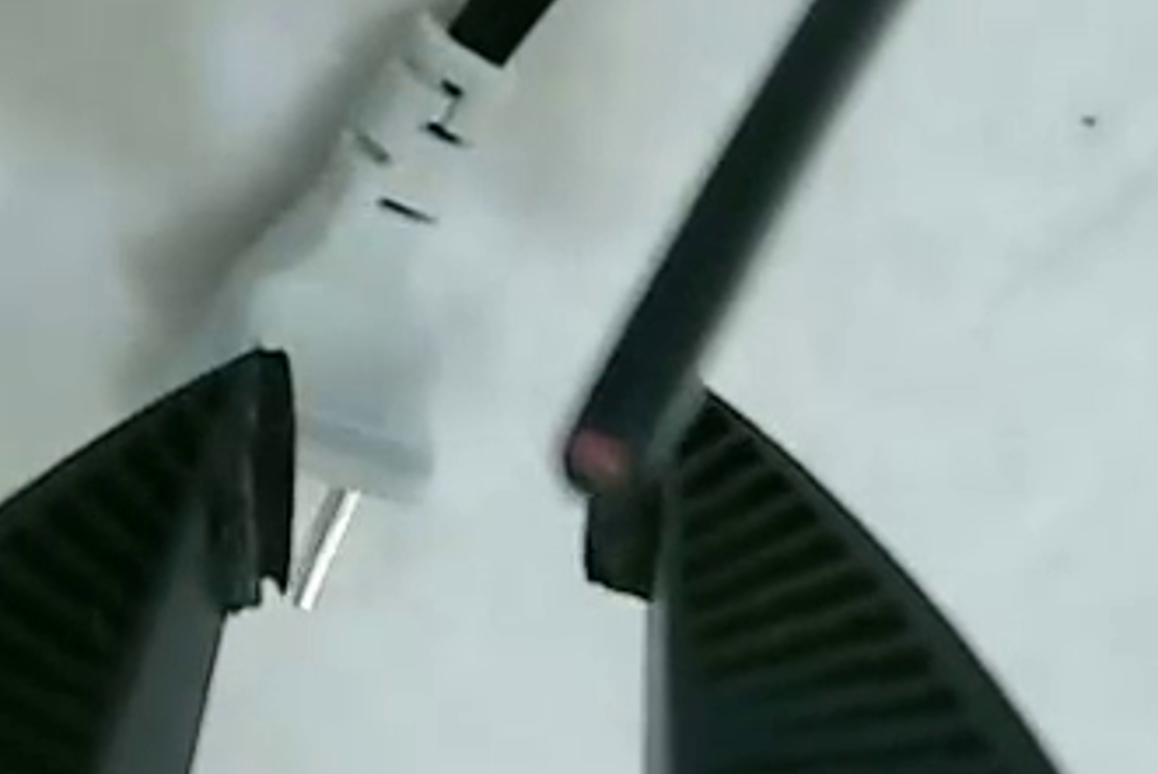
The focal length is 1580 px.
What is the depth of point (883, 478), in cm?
14.7
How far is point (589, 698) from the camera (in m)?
0.165
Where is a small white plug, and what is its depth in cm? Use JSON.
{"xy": [334, 288], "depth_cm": 13.5}
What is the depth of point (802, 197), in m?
0.133
